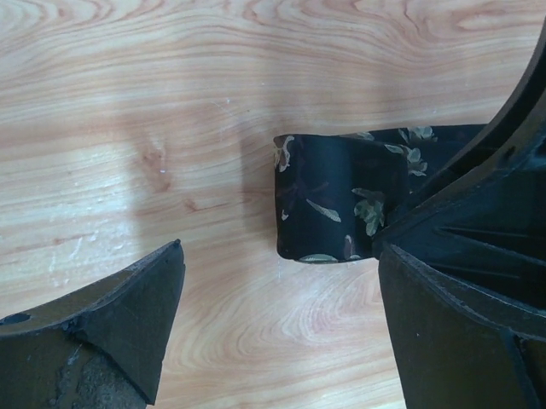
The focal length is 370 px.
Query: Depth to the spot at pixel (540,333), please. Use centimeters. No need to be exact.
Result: Close to 6 centimeters.
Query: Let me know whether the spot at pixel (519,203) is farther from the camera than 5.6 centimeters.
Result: yes
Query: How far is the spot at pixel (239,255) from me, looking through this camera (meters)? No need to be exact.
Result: 0.23 meters, roughly.
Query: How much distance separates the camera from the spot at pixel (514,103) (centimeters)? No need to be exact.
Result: Roughly 15 centimeters from the viewpoint.
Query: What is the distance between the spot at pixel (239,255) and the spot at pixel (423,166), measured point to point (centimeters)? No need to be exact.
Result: It comes to 14 centimeters.
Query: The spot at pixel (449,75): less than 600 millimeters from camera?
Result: yes
